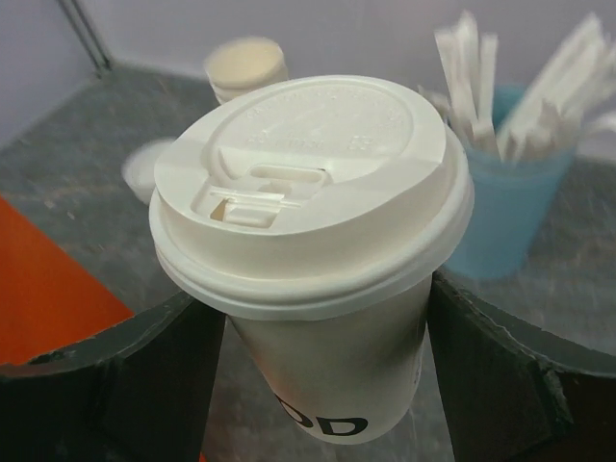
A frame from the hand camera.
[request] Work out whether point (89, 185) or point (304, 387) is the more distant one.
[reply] point (89, 185)
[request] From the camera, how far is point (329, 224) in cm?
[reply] approx. 8.6 cm
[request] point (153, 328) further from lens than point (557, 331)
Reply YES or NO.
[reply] NO
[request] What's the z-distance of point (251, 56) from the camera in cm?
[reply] approx. 47.8 cm
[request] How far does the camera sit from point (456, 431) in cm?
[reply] approx. 11.1 cm
